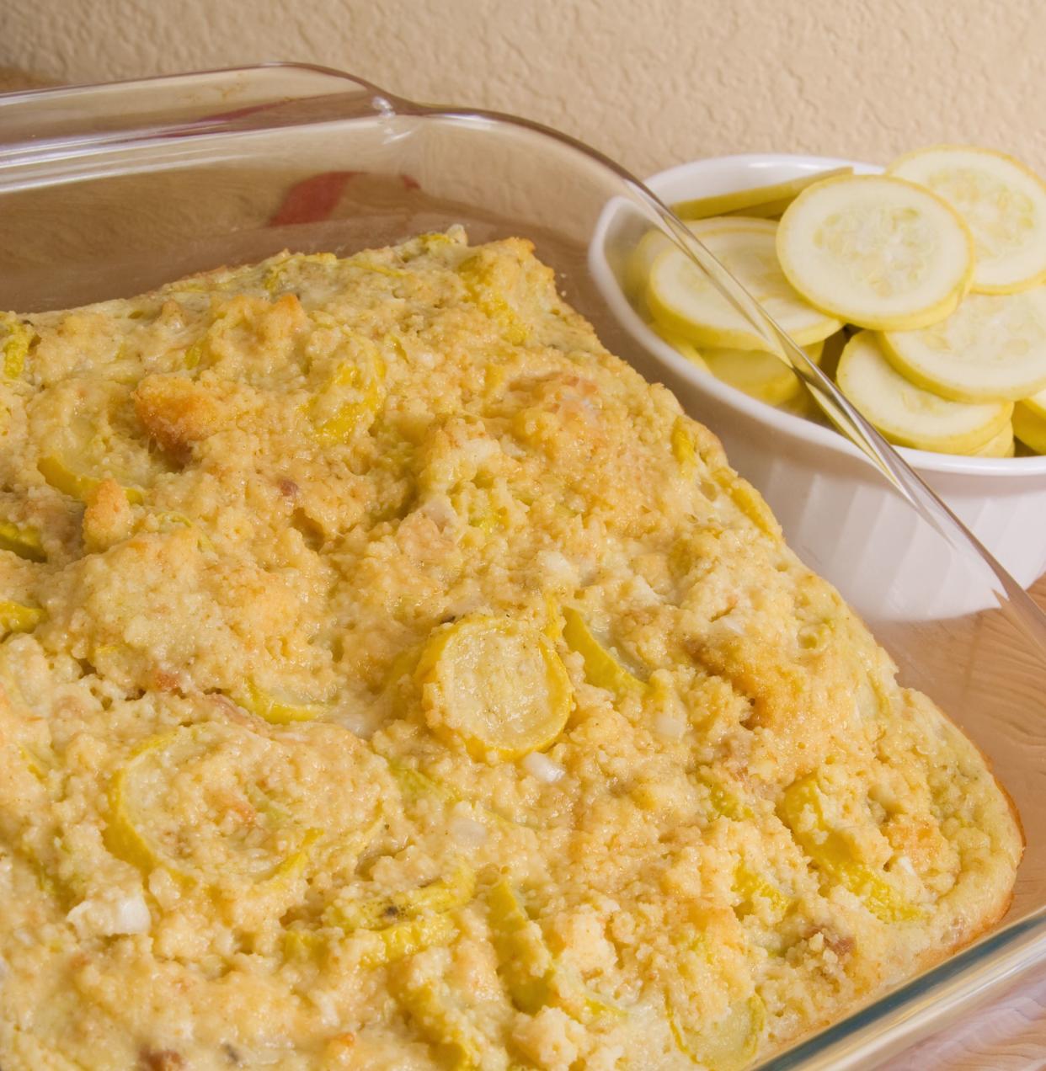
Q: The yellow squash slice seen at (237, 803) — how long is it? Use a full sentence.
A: The real-world length of the yellow squash slice seen at (237, 803) comes to approximately 0.054 meters.
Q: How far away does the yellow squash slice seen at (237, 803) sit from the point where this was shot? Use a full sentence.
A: The distance between the camera and the yellow squash slice seen at (237, 803) comes out to 0.461 meters.
